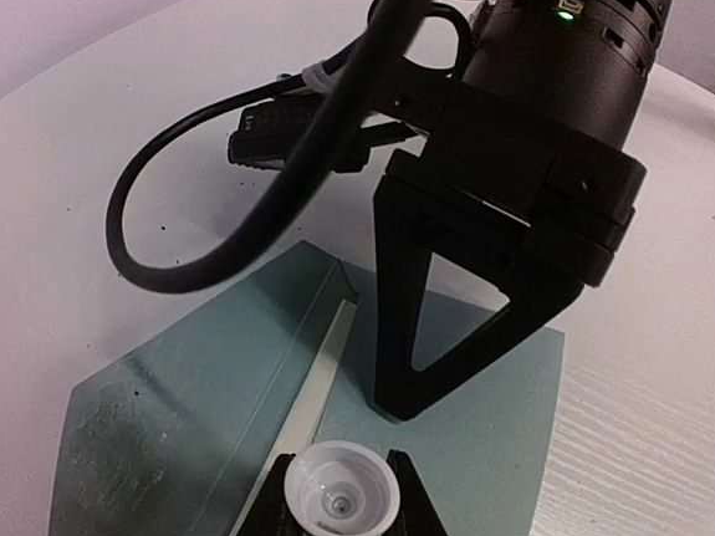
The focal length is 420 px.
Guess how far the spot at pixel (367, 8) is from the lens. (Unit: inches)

16.6 in

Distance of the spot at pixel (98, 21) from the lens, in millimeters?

394 mm

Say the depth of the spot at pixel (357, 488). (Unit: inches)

3.0 in

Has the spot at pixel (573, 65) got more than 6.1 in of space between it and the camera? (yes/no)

no

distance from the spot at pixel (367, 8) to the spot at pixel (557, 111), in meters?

0.416 m

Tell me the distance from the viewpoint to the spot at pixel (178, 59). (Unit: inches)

13.1 in

